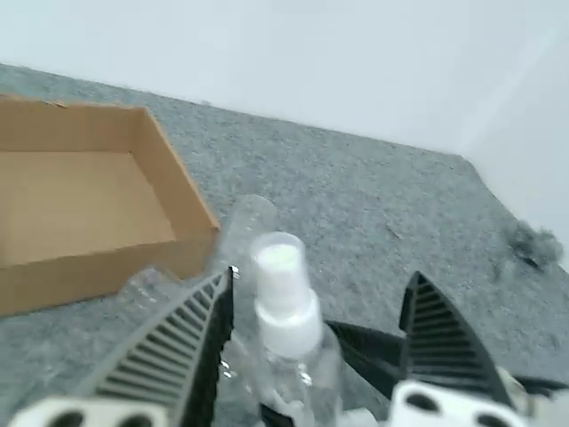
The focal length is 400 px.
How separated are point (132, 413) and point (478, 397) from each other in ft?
0.207

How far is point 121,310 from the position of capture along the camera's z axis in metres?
0.249

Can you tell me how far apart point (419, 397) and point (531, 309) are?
0.467 metres

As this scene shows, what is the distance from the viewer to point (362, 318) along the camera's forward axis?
1.085 feet

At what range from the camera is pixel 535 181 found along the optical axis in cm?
65.2

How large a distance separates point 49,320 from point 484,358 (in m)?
0.231

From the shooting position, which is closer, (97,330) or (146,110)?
(97,330)

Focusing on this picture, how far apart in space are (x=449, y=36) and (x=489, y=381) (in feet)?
1.961

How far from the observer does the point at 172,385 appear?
0.264 feet

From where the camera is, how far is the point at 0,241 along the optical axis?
0.891 ft

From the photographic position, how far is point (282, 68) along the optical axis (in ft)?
1.683

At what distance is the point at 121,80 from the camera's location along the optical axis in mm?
464

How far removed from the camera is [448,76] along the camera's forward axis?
2.037ft

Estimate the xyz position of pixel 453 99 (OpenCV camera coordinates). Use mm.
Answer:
(278, -193, 660)

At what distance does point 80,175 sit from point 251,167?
0.169 meters

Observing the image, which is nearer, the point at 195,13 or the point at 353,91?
the point at 195,13

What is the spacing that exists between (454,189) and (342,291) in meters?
0.327

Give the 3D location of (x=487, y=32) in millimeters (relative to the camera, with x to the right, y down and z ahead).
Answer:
(294, -267, 582)

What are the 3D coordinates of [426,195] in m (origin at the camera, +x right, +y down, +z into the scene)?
(0.186, -0.029, 0.527)

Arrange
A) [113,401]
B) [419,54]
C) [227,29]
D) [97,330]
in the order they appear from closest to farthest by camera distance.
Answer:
[113,401], [97,330], [227,29], [419,54]

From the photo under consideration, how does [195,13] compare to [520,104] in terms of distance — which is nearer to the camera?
[195,13]

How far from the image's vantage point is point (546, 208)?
0.631 meters

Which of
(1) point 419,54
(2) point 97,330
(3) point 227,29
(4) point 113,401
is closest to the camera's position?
(4) point 113,401
